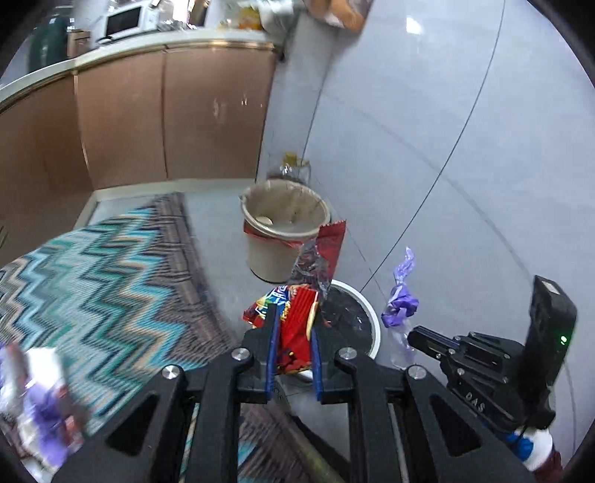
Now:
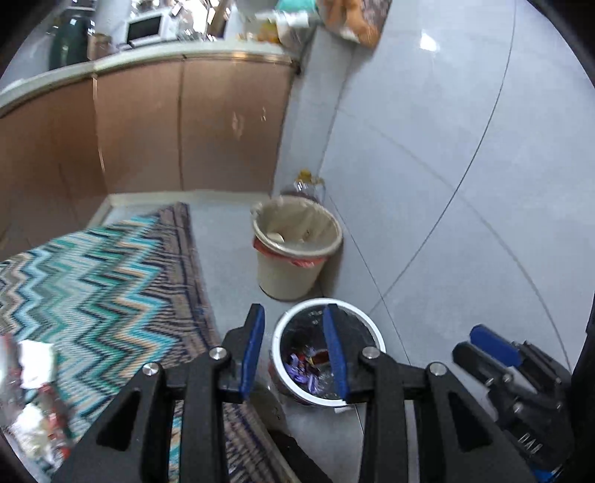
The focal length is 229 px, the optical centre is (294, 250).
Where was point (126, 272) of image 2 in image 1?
[128, 265]
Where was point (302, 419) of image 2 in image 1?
[304, 397]
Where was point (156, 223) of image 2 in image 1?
[152, 214]
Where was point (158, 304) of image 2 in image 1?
[164, 293]
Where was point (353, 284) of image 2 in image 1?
[343, 263]
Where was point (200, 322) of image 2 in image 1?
[206, 306]
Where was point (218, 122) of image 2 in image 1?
[201, 110]
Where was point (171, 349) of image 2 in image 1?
[181, 336]
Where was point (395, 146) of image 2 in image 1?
[380, 129]
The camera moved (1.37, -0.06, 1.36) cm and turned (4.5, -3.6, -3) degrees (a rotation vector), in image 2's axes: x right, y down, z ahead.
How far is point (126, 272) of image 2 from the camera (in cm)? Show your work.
Same point in image 1: (128, 265)
Lens distortion: too large to triangulate
Depth: about 22.3 cm
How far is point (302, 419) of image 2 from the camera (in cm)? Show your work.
Same point in image 1: (304, 397)
Lens distortion: too large to triangulate
Depth: about 50.4 cm
